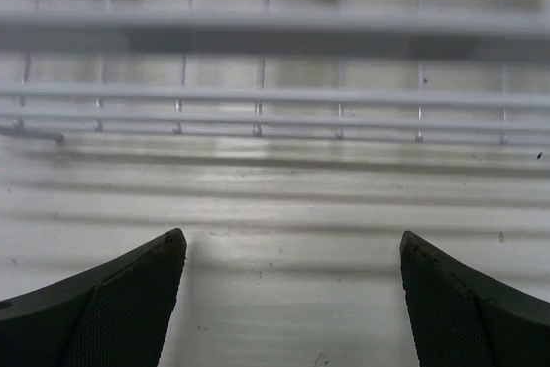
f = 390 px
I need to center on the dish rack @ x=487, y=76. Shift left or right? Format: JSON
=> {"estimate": "right"}
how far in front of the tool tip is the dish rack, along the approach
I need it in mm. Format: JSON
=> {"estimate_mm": 65}
